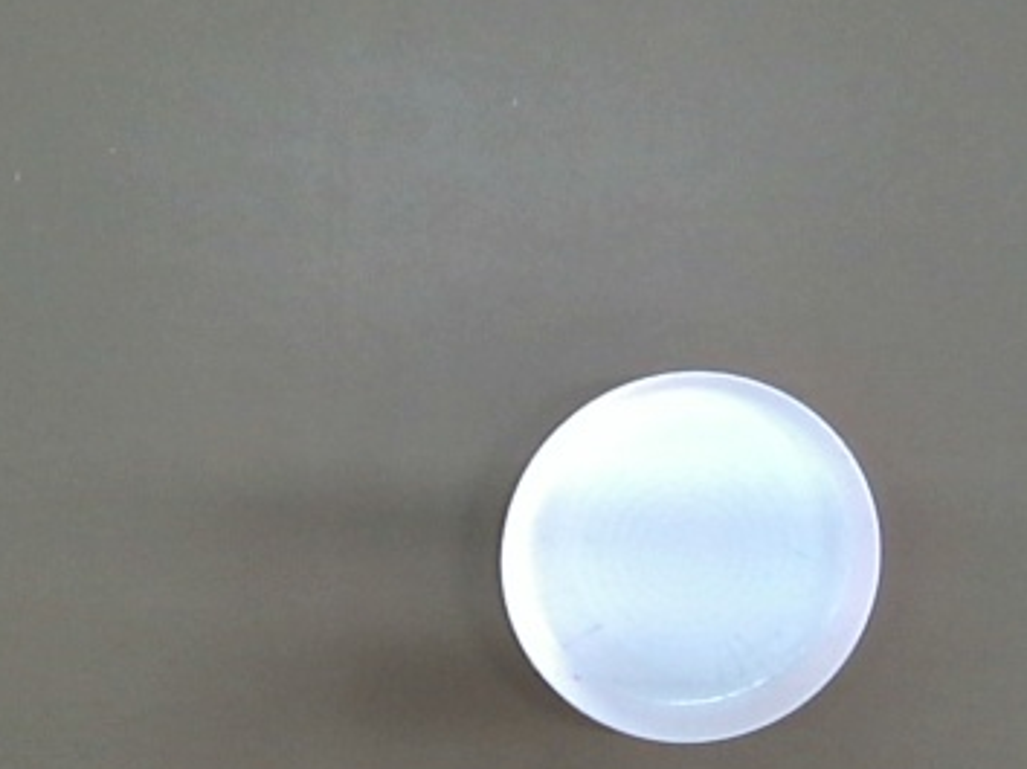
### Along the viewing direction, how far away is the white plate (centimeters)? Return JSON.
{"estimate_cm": 56.1}

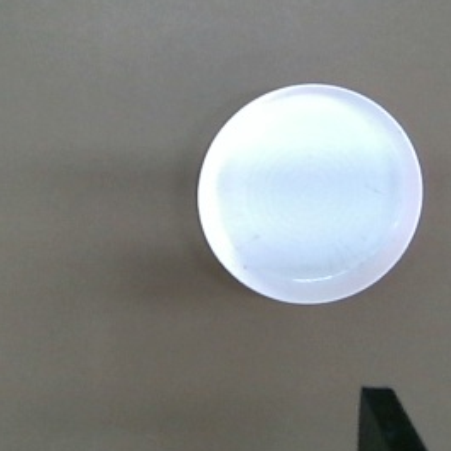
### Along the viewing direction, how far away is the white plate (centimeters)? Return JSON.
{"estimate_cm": 55.6}

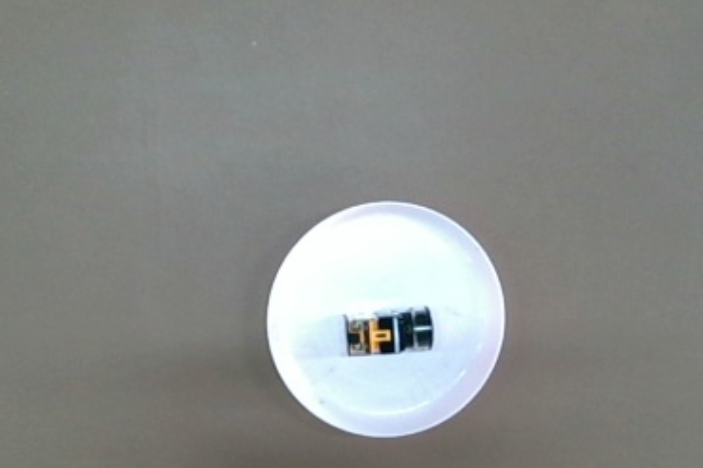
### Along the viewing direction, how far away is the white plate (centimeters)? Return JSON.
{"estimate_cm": 57.9}

